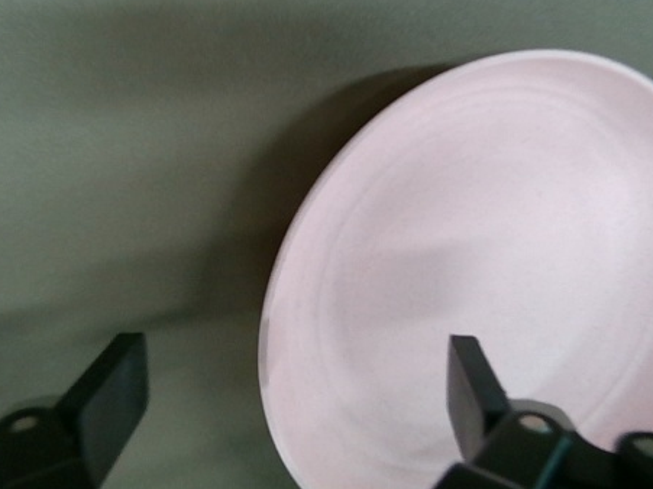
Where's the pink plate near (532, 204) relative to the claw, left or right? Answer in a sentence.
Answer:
The pink plate near (532, 204) lies to the gripper's right.
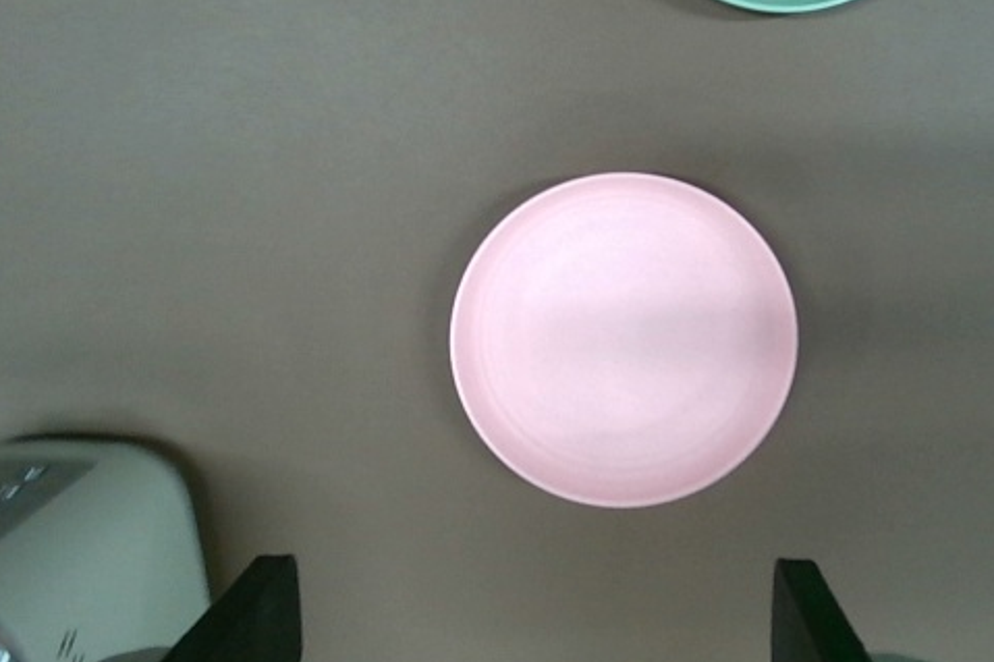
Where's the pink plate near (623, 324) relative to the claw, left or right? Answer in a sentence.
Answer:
The pink plate near (623, 324) lies to the gripper's right.
